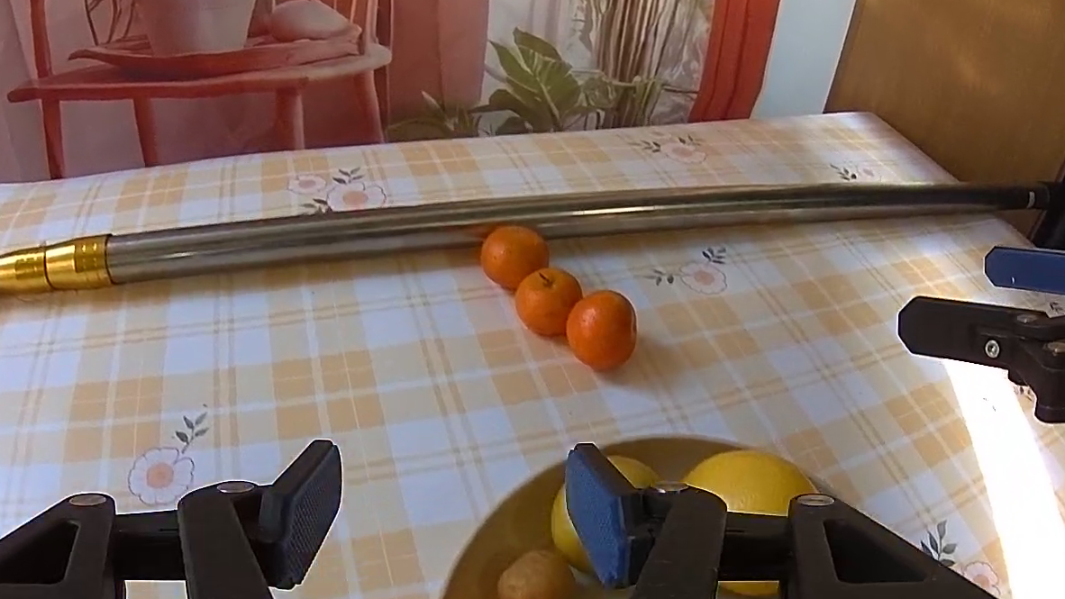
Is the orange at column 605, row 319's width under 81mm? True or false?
True.
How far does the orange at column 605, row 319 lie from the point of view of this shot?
314mm.
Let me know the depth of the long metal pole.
344mm.
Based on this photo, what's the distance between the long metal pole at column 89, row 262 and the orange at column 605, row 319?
281mm.
